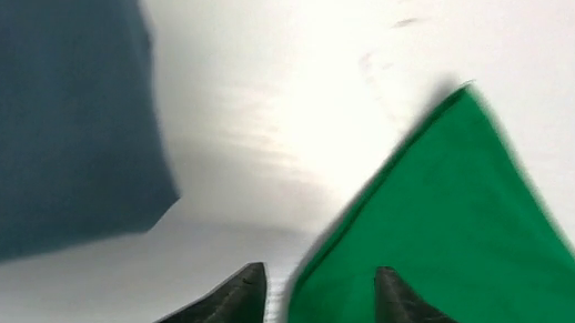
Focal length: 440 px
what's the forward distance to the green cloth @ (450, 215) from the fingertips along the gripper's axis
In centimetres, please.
4.7
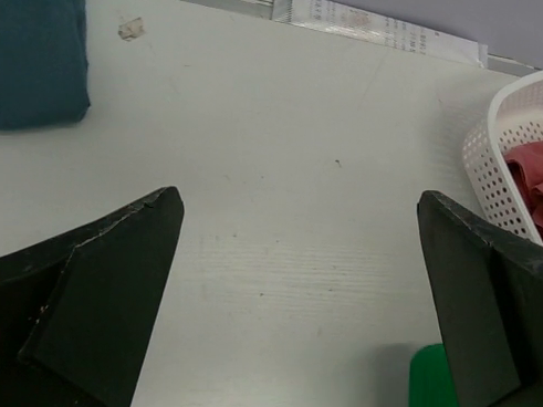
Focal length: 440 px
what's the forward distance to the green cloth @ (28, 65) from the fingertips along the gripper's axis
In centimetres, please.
22.0
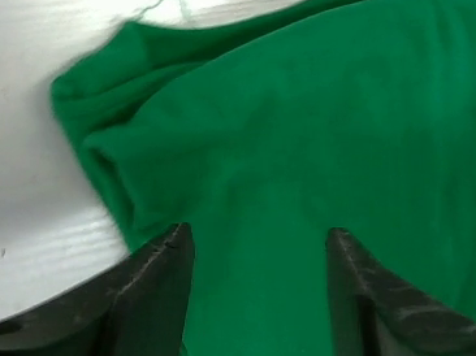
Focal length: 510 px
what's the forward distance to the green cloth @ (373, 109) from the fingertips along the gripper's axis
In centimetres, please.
6.6
